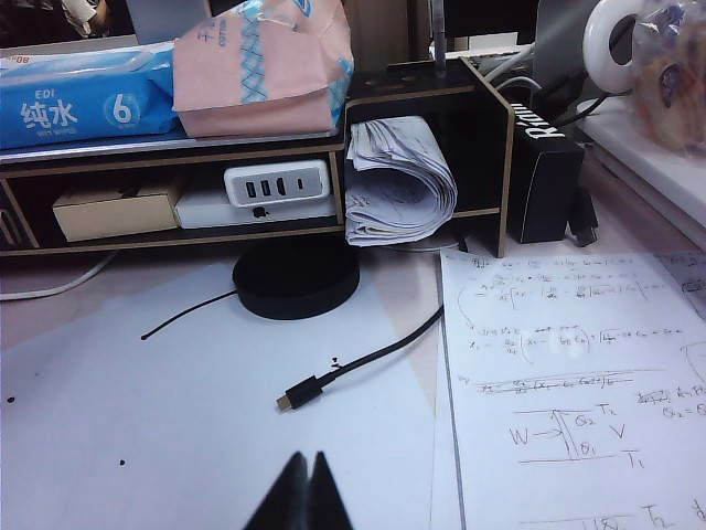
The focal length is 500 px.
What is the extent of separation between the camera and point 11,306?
41.1cm

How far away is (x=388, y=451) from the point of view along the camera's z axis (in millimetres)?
261

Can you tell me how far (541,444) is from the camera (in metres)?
0.256

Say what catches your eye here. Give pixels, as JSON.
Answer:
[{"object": "cable", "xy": [303, 392]}]

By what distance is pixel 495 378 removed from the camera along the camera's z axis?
297 millimetres

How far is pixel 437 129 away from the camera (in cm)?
45.9

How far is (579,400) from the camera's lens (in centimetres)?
27.8

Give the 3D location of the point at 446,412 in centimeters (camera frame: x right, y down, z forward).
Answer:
(4.8, 8.3, 27.9)

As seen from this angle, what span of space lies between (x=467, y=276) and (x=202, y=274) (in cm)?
22.1

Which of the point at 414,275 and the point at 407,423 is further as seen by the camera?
the point at 414,275

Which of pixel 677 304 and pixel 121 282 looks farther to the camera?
pixel 121 282

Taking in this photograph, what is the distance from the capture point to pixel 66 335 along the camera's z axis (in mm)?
372

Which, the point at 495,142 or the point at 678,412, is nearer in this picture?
the point at 678,412

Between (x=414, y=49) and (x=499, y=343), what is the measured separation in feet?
1.151

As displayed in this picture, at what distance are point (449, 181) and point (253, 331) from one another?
0.171 meters

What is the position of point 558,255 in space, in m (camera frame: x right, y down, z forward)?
(0.161, -0.006, 0.406)

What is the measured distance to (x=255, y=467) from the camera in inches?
10.25
